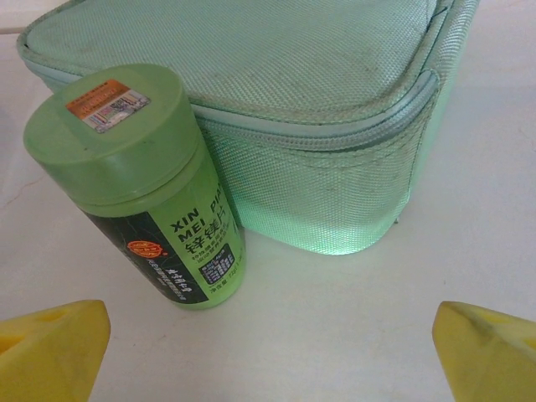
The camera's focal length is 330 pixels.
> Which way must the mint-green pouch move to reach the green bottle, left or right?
left
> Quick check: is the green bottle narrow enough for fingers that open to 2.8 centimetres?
Nope.
